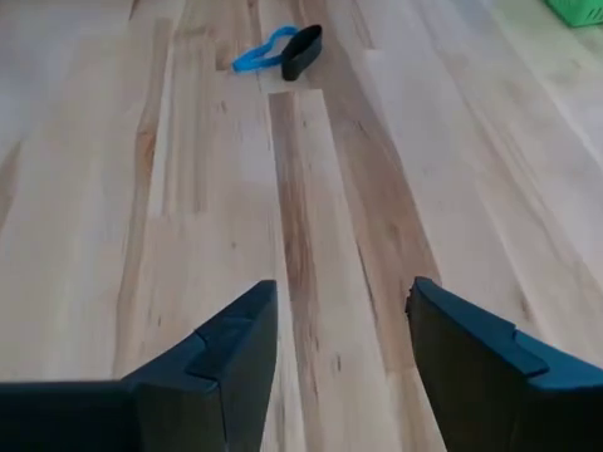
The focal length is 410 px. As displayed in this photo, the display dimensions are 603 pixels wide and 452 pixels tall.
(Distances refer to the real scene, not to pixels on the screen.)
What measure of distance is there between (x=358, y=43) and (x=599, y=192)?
231 mm

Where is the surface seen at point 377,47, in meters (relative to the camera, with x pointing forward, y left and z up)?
(0.365, -0.069, 0.161)

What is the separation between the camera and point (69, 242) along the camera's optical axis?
25.9cm

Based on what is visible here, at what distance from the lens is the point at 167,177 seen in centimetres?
28.7

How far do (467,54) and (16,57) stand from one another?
1.348 feet

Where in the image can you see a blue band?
(261,53)

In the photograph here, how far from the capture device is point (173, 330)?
0.223 metres

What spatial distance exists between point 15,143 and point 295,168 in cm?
21.7

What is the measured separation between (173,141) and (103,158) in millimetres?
52

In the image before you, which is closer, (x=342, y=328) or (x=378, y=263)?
(x=342, y=328)

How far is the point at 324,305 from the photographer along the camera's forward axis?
0.228 meters

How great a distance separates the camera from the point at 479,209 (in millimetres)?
260

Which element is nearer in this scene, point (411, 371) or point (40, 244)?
point (411, 371)

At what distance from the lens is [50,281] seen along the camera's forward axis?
0.799 feet

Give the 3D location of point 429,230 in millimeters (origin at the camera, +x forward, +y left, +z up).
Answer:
(253, -80, -3)

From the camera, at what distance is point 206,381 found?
0.185 feet

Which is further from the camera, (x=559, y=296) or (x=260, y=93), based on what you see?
(x=260, y=93)

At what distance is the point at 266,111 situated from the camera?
32.2 centimetres
